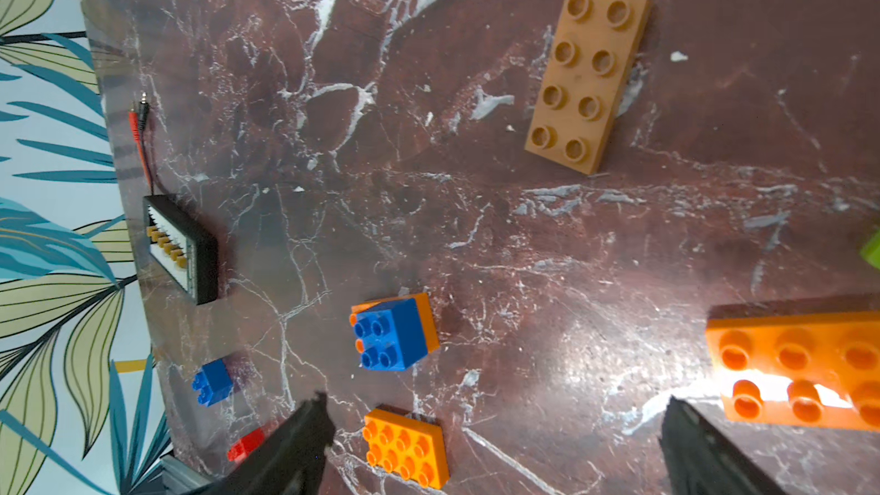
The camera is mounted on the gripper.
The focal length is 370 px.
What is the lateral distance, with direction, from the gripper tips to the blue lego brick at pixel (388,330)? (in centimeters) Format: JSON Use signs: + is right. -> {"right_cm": -5.7}
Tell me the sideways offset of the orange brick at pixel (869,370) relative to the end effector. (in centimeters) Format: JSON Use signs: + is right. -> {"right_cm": 11.3}
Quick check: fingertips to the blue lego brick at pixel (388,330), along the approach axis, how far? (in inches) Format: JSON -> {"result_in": 3.5}
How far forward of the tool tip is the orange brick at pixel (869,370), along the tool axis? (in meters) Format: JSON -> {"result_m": 0.018}
